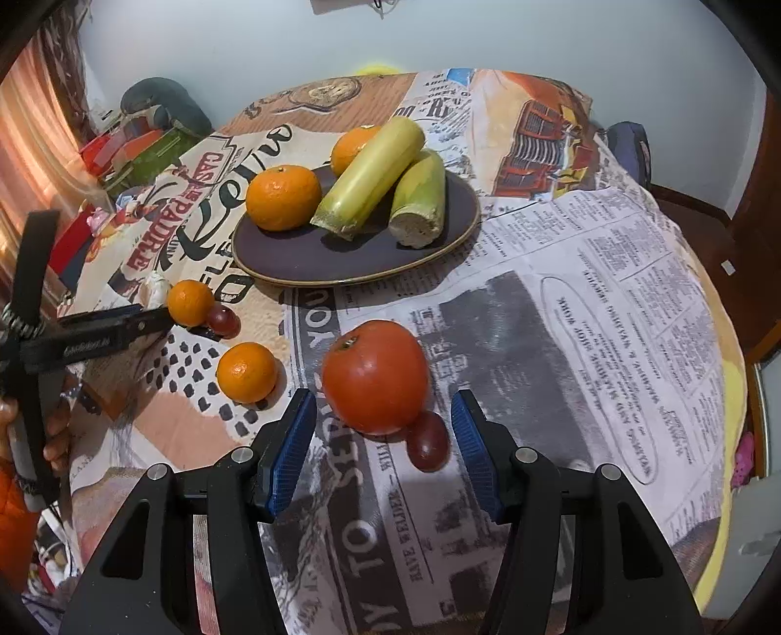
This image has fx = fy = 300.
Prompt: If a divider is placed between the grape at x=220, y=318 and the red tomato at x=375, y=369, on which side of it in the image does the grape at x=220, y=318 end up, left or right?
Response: left

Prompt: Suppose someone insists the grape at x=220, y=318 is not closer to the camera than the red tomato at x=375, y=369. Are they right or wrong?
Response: right

